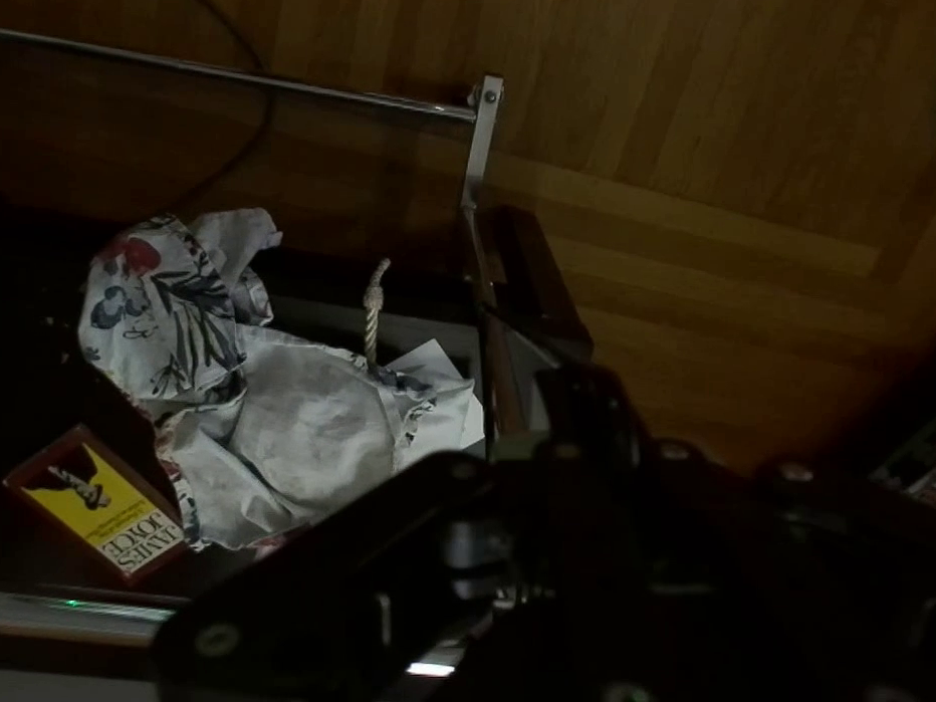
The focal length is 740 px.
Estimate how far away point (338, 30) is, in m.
1.03
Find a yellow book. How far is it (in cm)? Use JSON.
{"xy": [120, 516], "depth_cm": 80.4}
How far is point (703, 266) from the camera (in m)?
1.22
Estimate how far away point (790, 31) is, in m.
1.06
